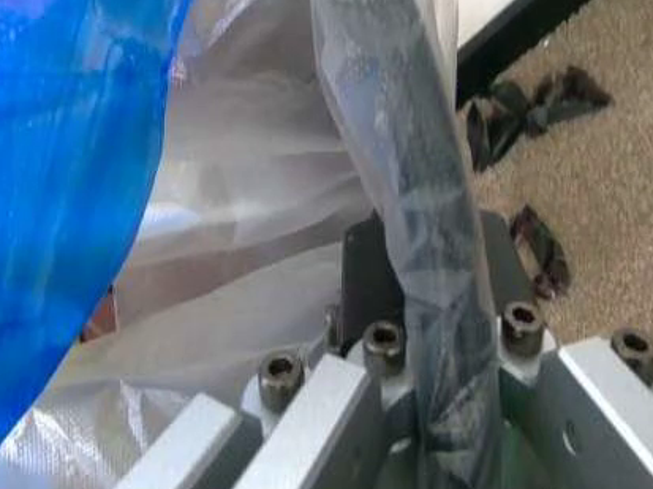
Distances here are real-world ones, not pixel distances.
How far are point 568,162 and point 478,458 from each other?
40.3 centimetres

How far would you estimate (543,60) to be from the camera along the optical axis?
1.524 ft

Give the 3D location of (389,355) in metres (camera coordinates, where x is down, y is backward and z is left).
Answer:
(0.014, -0.090, -0.011)

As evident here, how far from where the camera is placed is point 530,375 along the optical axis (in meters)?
0.09

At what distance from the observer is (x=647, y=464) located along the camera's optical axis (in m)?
0.06

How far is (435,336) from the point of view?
8.5cm

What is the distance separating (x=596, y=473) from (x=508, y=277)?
0.121ft

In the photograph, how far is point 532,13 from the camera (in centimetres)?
45.0

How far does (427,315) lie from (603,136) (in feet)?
1.32

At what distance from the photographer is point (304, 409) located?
76 millimetres

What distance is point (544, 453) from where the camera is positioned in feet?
0.28

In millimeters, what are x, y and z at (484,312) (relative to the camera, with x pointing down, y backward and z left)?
(9, -86, -27)

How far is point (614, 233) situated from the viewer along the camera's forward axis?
1.301 ft

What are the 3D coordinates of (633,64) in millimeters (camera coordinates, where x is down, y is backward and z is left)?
(-114, -413, -260)

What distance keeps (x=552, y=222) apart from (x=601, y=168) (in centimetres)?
5.2

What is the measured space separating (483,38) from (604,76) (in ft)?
0.36

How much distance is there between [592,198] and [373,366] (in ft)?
1.28

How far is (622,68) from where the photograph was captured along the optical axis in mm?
418
